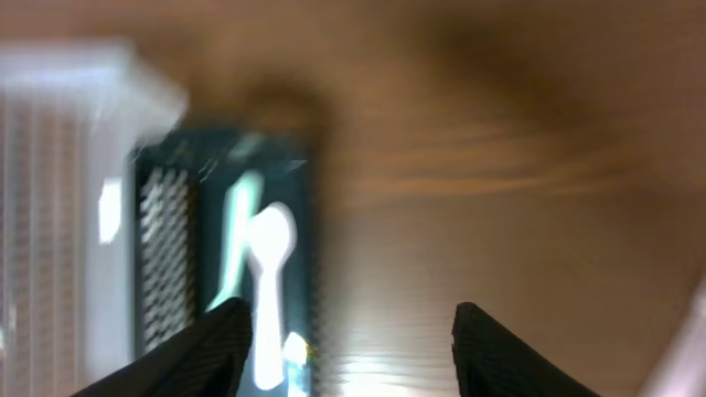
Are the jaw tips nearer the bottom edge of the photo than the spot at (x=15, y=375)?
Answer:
no
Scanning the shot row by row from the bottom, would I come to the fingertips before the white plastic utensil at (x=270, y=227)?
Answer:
yes
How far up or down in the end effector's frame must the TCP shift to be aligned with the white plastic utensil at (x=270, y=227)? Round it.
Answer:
9 centimeters down
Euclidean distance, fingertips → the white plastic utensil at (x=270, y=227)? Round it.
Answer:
~25 centimeters
